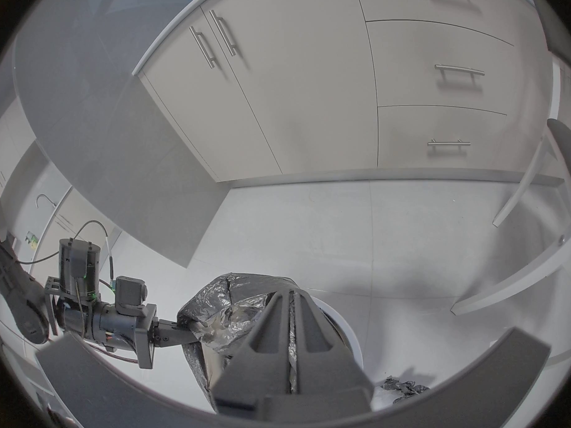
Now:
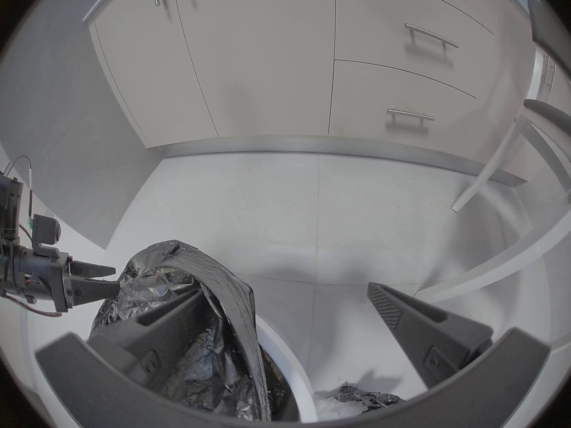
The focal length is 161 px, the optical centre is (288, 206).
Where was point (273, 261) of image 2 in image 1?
[337, 278]
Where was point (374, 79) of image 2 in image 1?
[413, 118]
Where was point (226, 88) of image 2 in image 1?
[287, 137]
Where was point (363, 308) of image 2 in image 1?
[409, 317]
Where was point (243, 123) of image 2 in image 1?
[303, 163]
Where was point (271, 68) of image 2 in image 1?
[324, 119]
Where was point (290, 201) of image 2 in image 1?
[348, 228]
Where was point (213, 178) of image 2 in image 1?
[279, 208]
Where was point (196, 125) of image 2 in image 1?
[262, 165]
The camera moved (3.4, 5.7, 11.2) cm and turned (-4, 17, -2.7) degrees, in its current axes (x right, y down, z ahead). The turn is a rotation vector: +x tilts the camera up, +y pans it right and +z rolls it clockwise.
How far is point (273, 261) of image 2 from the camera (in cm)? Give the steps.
Match in image 1: (337, 278)
Lens distortion: too large to triangulate
Depth by eye ≈ 37.4 cm
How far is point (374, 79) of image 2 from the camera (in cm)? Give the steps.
Match in image 1: (413, 118)
Lens distortion: too large to triangulate
Depth by eye ≈ 31.3 cm
